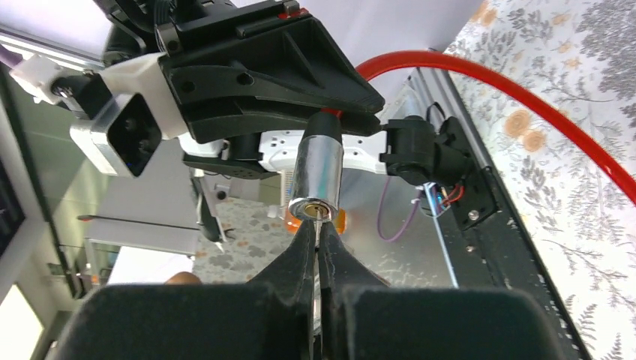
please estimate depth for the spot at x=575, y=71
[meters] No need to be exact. 0.39
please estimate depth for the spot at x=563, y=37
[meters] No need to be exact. 0.41
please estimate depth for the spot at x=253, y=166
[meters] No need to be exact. 0.50
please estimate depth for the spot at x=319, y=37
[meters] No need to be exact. 0.21
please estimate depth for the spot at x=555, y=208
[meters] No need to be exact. 0.38
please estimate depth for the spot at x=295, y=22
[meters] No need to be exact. 0.20
